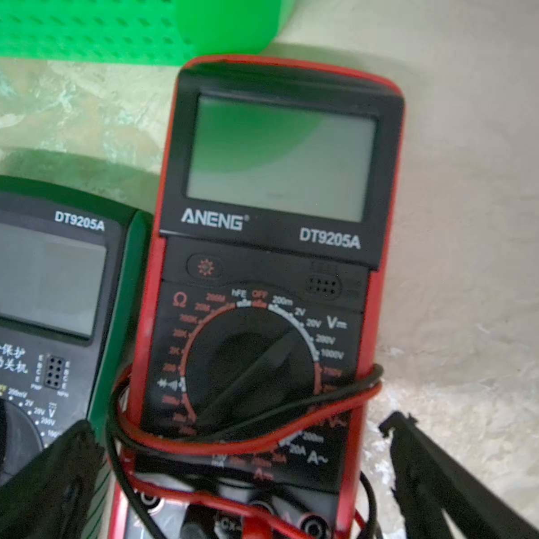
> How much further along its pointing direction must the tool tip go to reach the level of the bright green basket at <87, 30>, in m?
About 0.081 m.
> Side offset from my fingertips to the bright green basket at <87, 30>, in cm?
Left: 6.2 cm.
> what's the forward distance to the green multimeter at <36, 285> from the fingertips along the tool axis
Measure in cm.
About 4.3 cm.
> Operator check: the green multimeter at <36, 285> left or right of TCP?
Left.
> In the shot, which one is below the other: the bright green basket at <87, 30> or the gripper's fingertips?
The gripper's fingertips.
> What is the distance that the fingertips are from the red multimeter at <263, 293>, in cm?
About 4.5 cm.
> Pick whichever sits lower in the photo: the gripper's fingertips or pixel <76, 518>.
Pixel <76, 518>.
